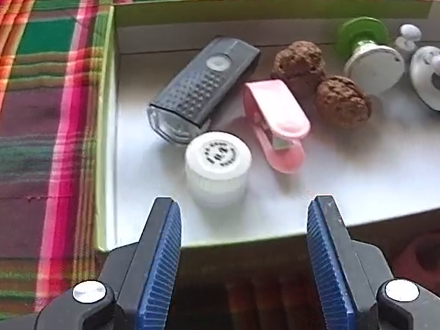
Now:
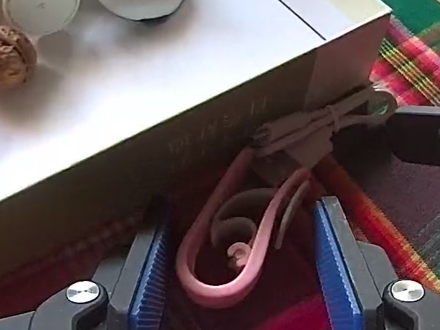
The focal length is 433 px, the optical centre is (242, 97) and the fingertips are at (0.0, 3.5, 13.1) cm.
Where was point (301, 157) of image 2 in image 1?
out of view
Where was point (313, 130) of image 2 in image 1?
out of view
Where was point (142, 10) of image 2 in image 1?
out of view
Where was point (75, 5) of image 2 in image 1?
[395, 81]
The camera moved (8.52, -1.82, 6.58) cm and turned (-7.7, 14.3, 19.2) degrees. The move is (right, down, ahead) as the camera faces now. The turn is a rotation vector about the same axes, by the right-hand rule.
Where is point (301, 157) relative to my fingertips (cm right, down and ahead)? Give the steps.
Same point in image 1: out of view, so can't triangulate
Estimated depth ≈ 13.5 cm
Right of the camera = (x - centre x) × depth / focal length = (301 - 242) × 13.5 / 433 = 1.8 cm
Down from the camera = (y - centre y) × depth / focal length = (157 - 97) × 13.5 / 433 = 1.9 cm
Offset = (right, down, depth) - fingertips = (1.8, 1.9, 13.5) - (0.0, 3.5, 13.1) = (1.8, -1.6, 0.4) cm
Between the fingers? maybe
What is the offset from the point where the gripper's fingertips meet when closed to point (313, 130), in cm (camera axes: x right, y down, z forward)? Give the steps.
Same point in image 1: out of view, so can't triangulate
Estimated depth ≈ 13.9 cm
Right of the camera = (x - centre x) × depth / focal length = (313 - 242) × 13.9 / 433 = 2.3 cm
Down from the camera = (y - centre y) × depth / focal length = (130 - 97) × 13.9 / 433 = 1.1 cm
Offset = (right, down, depth) - fingertips = (2.3, 1.1, 13.9) - (0.0, 3.5, 13.1) = (2.3, -2.4, 0.8) cm
Between the fingers? no
